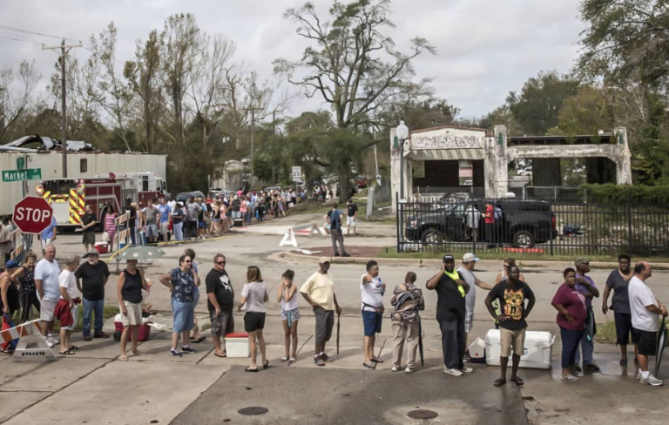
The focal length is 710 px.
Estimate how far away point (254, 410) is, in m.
8.195
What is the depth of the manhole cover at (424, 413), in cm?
805.5
